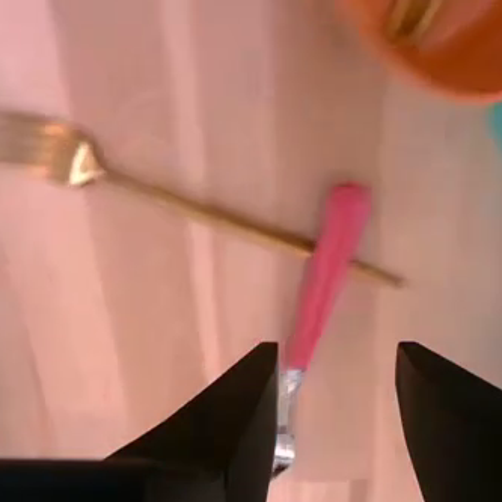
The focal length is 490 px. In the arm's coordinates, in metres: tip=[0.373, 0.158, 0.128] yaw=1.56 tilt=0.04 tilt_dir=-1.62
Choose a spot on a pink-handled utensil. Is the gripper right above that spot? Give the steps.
Pink-handled utensil: at (320, 272)
Where the gripper would land: (324, 226)
Gap right in the image ≈ -0.002 m
Gap up in the image ≈ -0.022 m
Image right, in the arm's axes = (cos(yaw), sin(yaw)) = (cos(1.56), sin(1.56)) = (0.011, 1.000)
Image up, in the arm's axes = (-sin(yaw), cos(yaw)) = (-1.000, 0.011)
Move = gap right * image right + gap up * image up = -0.002 * (0.011, 1.000) + (-0.022) * (-1.000, 0.011) = (0.022, -0.002) m
Target = tip + move = (0.373, 0.158) + (0.022, -0.002) = (0.395, 0.156) m
Length of the move = sqrt(0.022^2 + (-0.002)^2) = 0.022 m
Lined up (within 0.02 m)? 0.022 >= 0.02, so no
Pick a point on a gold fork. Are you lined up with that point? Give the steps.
Gold fork: at (183, 204)
Where the gripper would land: (324, 226)
Gap right in the image ≈ -0.066 m
Gap up in the image ≈ 0.009 m
Image right, in the arm's axes = (cos(yaw), sin(yaw)) = (cos(1.56), sin(1.56)) = (0.011, 1.000)
Image up, in the arm's axes = (-sin(yaw), cos(yaw)) = (-1.000, 0.011)
Move = gap right * image right + gap up * image up = -0.066 * (0.011, 1.000) + 0.009 * (-1.000, 0.011) = (-0.010, -0.066) m
Target = tip + move = (0.373, 0.158) + (-0.010, -0.066) = (0.363, 0.092) m
Length of the move = sqrt((-0.010)^2 + (-0.066)^2) = 0.067 m
Lined up (within 0.02 m)? 0.067 >= 0.02, so no
